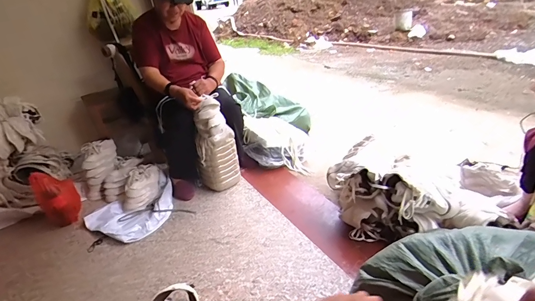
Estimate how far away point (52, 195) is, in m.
1.367
